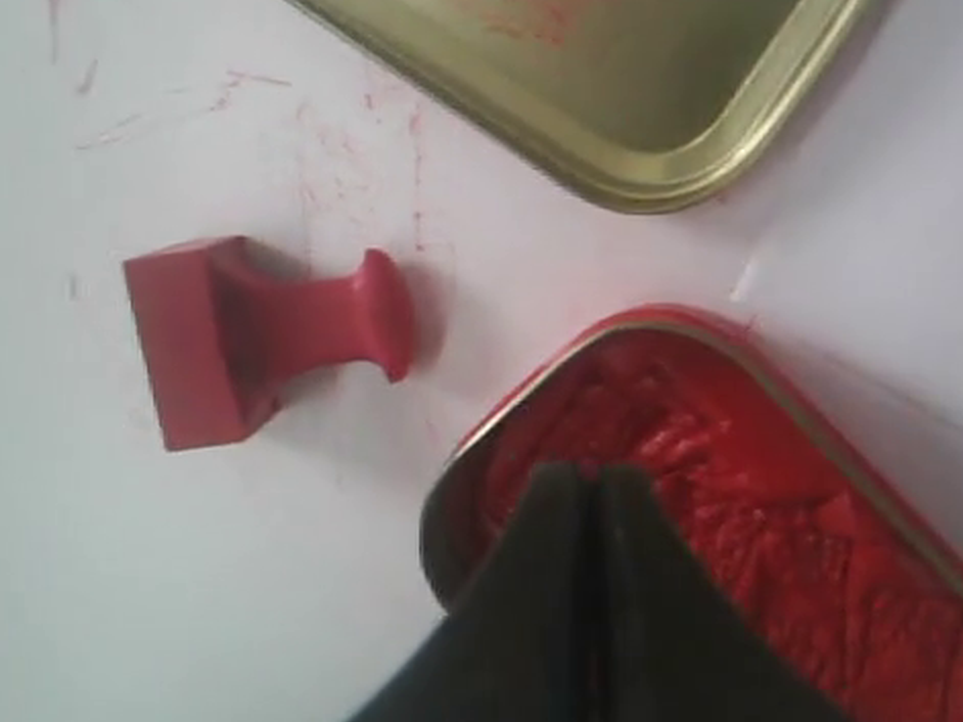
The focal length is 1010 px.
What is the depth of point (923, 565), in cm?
19.7
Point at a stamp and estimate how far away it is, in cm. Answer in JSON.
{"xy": [254, 336], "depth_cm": 21.0}
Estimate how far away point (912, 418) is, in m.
0.199
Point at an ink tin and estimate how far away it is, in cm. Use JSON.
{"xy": [806, 549], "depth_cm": 20.1}
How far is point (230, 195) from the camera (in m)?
0.220
